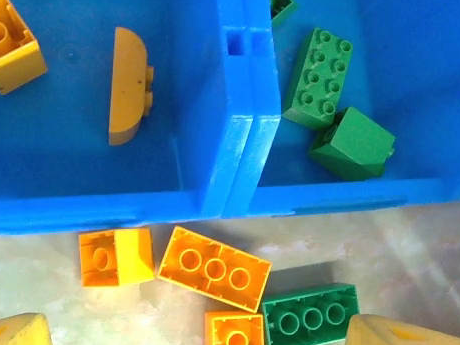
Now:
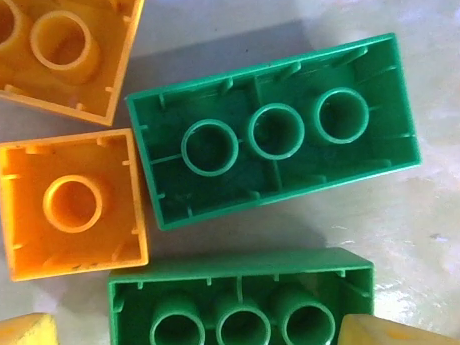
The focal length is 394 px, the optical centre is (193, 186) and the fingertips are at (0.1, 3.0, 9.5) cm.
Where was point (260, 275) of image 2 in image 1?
out of view
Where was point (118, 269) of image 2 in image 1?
out of view
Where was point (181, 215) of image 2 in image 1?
out of view
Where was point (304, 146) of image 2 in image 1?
[322, 324]
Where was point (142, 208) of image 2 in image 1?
out of view
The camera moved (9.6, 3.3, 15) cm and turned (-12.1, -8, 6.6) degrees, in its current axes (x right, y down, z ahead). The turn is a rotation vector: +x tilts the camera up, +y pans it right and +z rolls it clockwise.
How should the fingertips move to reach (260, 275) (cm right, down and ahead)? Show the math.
In image 1: out of view, so can't triangulate
Estimated depth ~ 10.7 cm
Right of the camera = (x - centre x) * depth / focal length = (260 - 193) * 10.7 / 394 = 1.8 cm
Down from the camera = (y - centre y) * depth / focal length = (275 - 186) * 10.7 / 394 = 2.4 cm
Offset = (right, down, depth) - fingertips = (1.8, 2.4, 10.7) - (0.1, 3.0, 9.5) = (1.7, -0.6, 1.2) cm
Is that point where the fingertips would close? maybe
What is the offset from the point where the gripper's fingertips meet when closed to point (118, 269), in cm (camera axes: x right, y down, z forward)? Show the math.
In image 1: out of view, so can't triangulate
Estimated depth ~ 10.0 cm
Right of the camera = (x - centre x) * depth / focal length = (118 - 193) * 10.0 / 394 = -1.9 cm
Down from the camera = (y - centre y) * depth / focal length = (269 - 186) * 10.0 / 394 = 2.1 cm
Offset = (right, down, depth) - fingertips = (-1.9, 2.1, 10.0) - (0.1, 3.0, 9.5) = (-2.0, -0.9, 0.5) cm
Is that point where the fingertips would close? maybe
